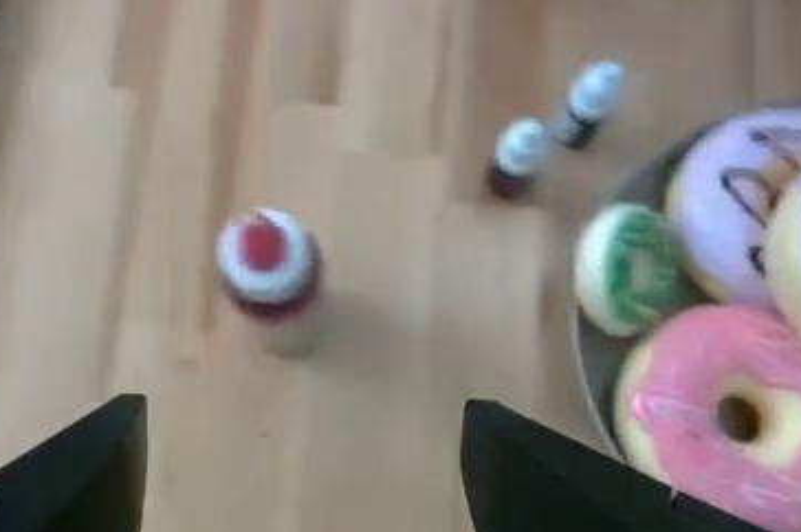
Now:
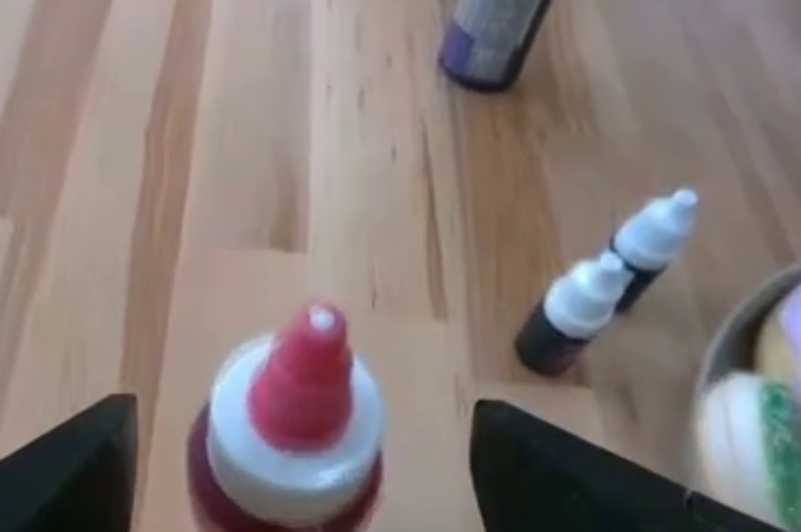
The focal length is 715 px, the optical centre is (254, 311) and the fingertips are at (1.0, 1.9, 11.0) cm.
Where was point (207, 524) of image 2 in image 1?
[235, 303]
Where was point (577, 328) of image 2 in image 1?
[517, 171]
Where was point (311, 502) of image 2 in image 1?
[277, 294]
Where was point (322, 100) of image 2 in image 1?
out of view
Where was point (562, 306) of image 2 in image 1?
[504, 156]
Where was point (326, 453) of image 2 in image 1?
[280, 274]
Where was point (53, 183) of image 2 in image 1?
[160, 58]
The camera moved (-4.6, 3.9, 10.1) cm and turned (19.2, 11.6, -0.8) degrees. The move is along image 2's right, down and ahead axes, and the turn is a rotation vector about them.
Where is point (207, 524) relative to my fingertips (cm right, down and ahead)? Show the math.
In image 1: (235, 303)
Lens distortion: small
Corrected for the turn = (235, 303) rotated by (-19.2, -11.6, 0.8) degrees = (79, 554)
Parallax in x = 79 − 207 = -128 px
Pixels from centre = 79 − 254 = -175 px
Depth = (focal length × move right − pixels from centre × move ahead) ÷ parallax = (715 × (-4.6) − (-175) × 10.1) ÷ (-128) = (-3289 − (-1767.5)) ÷ (-128) = -1521.5 ÷ (-128) = 11.9 cm
Right of the camera = (x − centre x) × depth ÷ focal length = (207 − 254) × 11.9 ÷ 715 = -0.8 cm
Down from the camera = (y − centre y) × depth ÷ focal length = (524 − 311) × 11.9 ÷ 715 = 3.5 cm
From the fingertips = (right, down, depth) − fingertips = (-0.8, 3.5, 11.9) − (1.0, 1.9, 11.0) = (-1.8, 1.6, 0.9) cm
Between the fingers? no
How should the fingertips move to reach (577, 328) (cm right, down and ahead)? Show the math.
In image 1: (517, 171)
Lens distortion: small
Corrected for the turn = (517, 171) rotated by (-19.2, -11.6, 0.8) degrees = (360, 417)
Parallax in x = 360 − 577 = -217 px
Pixels from centre = 360 − 254 = 106 px
Depth = (focal length × move right − pixels from centre × move ahead) ÷ parallax = (715 × (-4.6) − 106 × 10.1) ÷ (-217) = (-3289 − 1070.6) ÷ (-217) = -4359.6 ÷ (-217) = 20.1 cm
Right of the camera = (x − centre x) × depth ÷ focal length = (577 − 254) × 20.1 ÷ 715 = 9.1 cm
Down from the camera = (y − centre y) × depth ÷ focal length = (328 − 311) × 20.1 ÷ 715 = 0.5 cm
From the fingertips = (right, down, depth) − fingertips = (9.1, 0.5, 20.1) − (1.0, 1.9, 11.0) = (8.1, -1.4, 9.1) cm
Between the fingers? no
